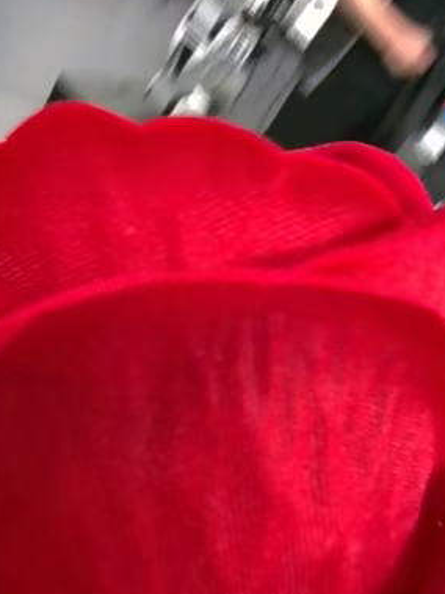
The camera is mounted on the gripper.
Operator: Say the depth of the point at <256, 18>.
Robot: 2.22 m
Operator: Please give distance of the point at <182, 71> from the point at <256, 18>.
Robot: 0.34 m
Operator: Along the viewing direction, how far away is the point at <182, 71>?
Robot: 2.37 m
Operator: What's the depth to the point at <387, 8>?
Robot: 1.56 m
Operator: Is the point at <2, 76> at less than 4.7 m from the camera?
Robot: Yes
Operator: Straight-line distance, the point at <171, 94> to the point at <387, 8>?
Robot: 1.07 m
